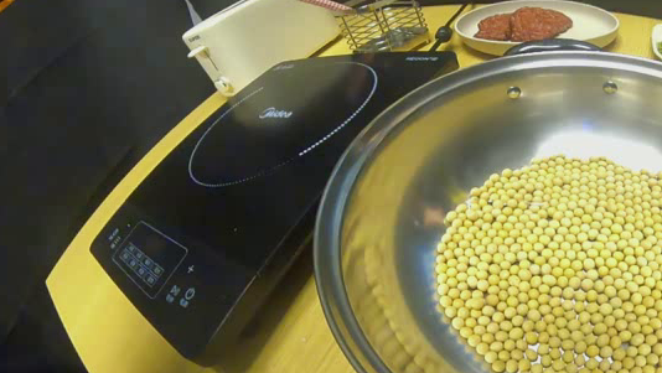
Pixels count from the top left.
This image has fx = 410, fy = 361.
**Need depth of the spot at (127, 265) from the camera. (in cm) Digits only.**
31.1

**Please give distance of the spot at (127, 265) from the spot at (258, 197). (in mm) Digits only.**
141

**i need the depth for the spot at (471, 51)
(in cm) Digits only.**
44.9

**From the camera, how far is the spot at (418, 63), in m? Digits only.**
0.359

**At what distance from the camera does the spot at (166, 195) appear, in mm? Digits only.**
366

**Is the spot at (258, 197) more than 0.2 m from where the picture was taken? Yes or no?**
yes

